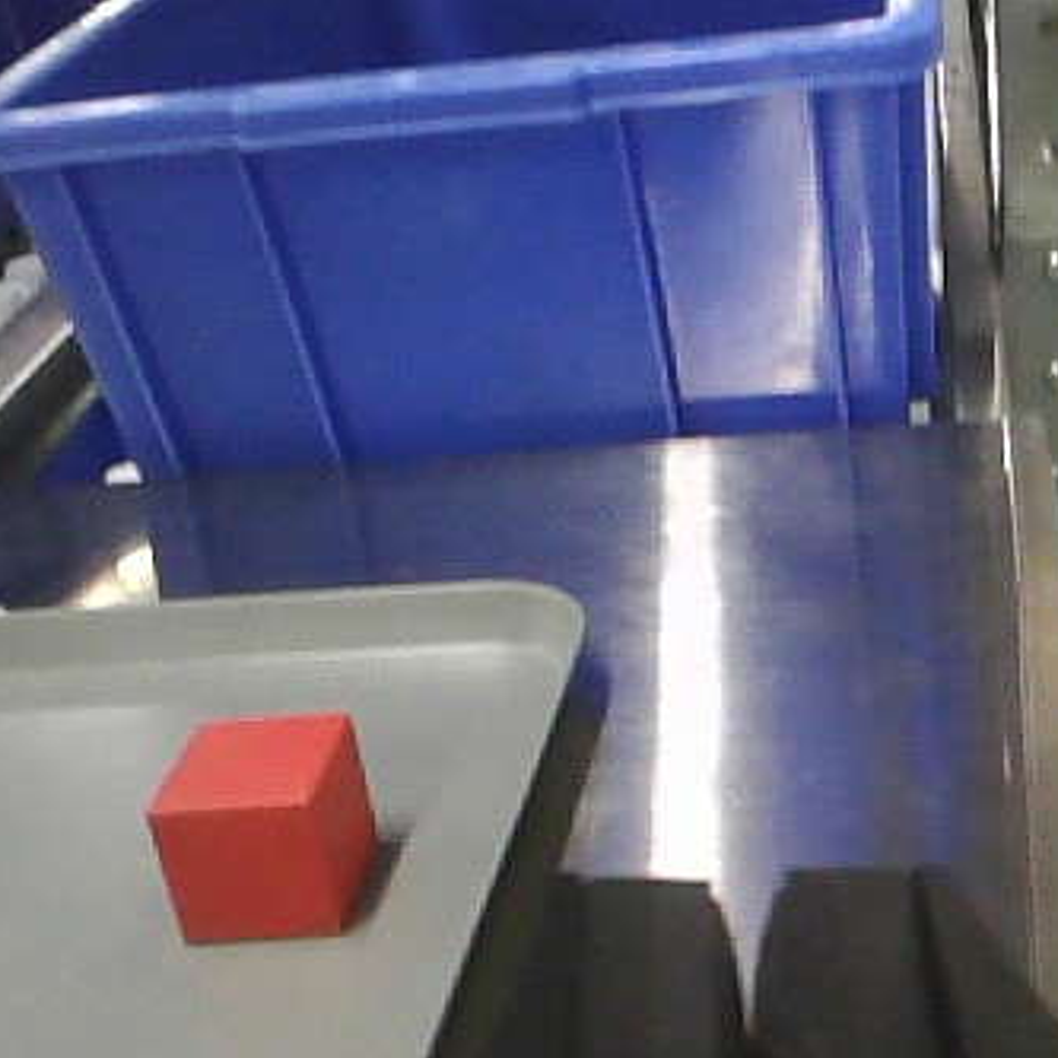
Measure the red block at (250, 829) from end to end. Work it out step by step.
Actual span ≈ 4.8 cm
Edge pixels: (155, 836), (374, 820)
Span in the image = √((374 - 155)² + (836 - 820)²) = 220 px
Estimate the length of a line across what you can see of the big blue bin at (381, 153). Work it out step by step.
Actual span ≈ 32.2 cm
Edge pixels: (11, 180), (927, 114)
Span in the image = √((927 - 11)² + (180 - 114)²) = 918 px
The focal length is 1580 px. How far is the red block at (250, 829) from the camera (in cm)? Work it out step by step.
Depth = focal length × actual span / span in the image = 1580 × 4.8 / 220 = 34.5 cm
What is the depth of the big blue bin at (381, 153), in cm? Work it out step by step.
Depth = focal length × actual span / span in the image = 1580 × 32.2 / 918 = 55.4 cm
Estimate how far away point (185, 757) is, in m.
0.349
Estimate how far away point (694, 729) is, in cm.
41.4
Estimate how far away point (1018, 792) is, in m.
0.376
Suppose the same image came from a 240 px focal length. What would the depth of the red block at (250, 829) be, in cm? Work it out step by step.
Depth = focal length × actual span / span in the image = 240 × 4.8 / 220 = 5.2 cm
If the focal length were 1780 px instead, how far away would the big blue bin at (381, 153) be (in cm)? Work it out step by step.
Depth = focal length × actual span / span in the image = 1780 × 32.2 / 918 = 62.4 cm
